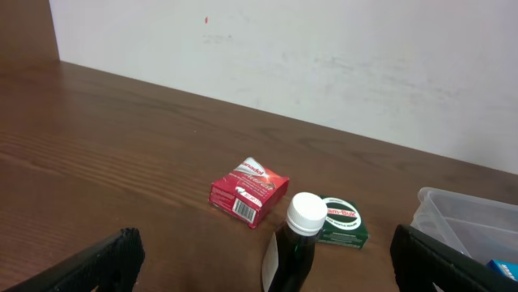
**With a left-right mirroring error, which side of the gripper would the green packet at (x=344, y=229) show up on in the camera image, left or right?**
Left.

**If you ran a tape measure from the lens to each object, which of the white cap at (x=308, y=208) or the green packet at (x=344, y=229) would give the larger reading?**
The green packet.

